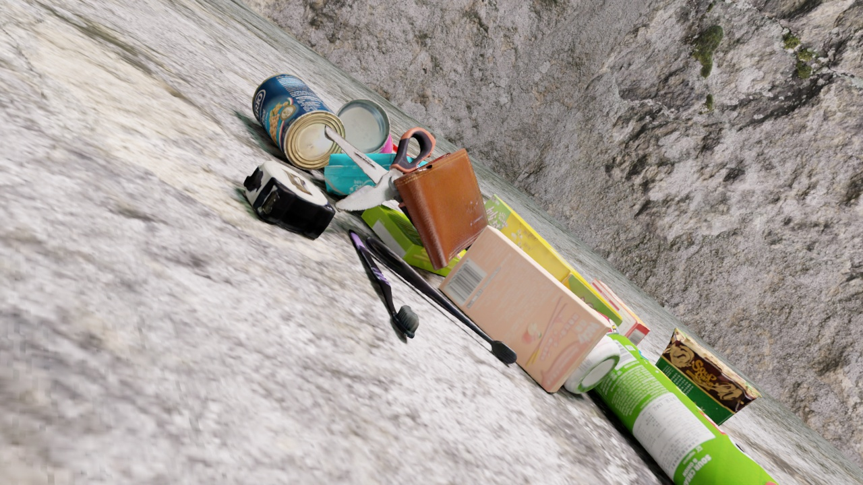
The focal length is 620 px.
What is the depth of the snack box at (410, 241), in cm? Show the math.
Opposite edges: (362, 212), (453, 268)
Physical span ≈ 12.3 cm
Span in pixels = √((453 - 362)² + (268 - 212)²) = 107 px
Distance = focal length · physical span / span in pixels = 620 · 12.3 / 107 = 71.3 cm
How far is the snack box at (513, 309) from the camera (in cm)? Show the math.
Opposite edges: (461, 258), (584, 359)
Physical span ≈ 15.6 cm
Span in pixels = √((584 - 461)² + (359 - 258)²) = 159 px
Distance = focal length · physical span / span in pixels = 620 · 15.6 / 159 = 60.8 cm
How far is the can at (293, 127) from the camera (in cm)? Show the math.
Opposite edges: (259, 84), (328, 160)
Physical span ≈ 12.0 cm
Span in pixels = √((328 - 259)² + (160 - 84)²) = 103 px
Distance = focal length · physical span / span in pixels = 620 · 12.0 / 103 = 72.2 cm
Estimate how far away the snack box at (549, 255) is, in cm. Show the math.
Opposite edges: (485, 203), (620, 322)
Physical span ≈ 25.5 cm
Span in pixels = √((620 - 485)² + (322 - 203)²) = 180 px
Distance = focal length · physical span / span in pixels = 620 · 25.5 / 180 = 87.8 cm
